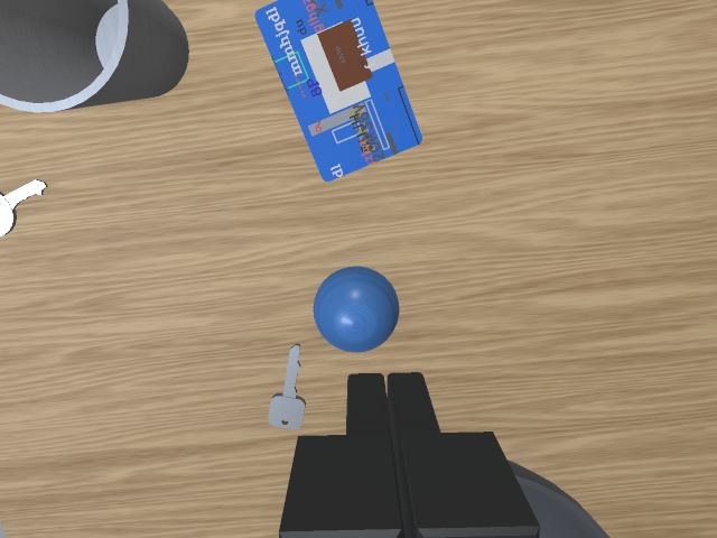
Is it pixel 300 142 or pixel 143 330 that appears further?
pixel 143 330

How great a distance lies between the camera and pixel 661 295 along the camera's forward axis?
0.275m

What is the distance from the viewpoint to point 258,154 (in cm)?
25.9

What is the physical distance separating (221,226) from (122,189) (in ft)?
0.174

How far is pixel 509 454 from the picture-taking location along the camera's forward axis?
302 millimetres

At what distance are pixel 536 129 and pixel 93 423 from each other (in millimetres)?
293

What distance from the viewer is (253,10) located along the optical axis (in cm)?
24.3

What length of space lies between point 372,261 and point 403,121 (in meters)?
0.073

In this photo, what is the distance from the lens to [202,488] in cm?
31.1

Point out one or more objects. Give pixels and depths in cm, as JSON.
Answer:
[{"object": "key", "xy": [288, 399], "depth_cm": 29.0}, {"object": "cup", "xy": [81, 47], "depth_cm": 23.3}, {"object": "ball", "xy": [356, 308], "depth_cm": 23.6}, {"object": "card", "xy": [340, 81], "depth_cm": 24.9}]

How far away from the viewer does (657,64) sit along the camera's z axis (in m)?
0.246

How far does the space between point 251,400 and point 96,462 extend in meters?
0.103

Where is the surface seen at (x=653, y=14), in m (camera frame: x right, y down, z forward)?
(0.138, -0.119, 0.240)

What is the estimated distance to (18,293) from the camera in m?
0.280

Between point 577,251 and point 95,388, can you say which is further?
point 95,388

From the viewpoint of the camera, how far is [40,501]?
1.033ft

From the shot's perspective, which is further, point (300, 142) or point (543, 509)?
point (543, 509)

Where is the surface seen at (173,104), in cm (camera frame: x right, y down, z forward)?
(-9.1, -8.1, 25.4)
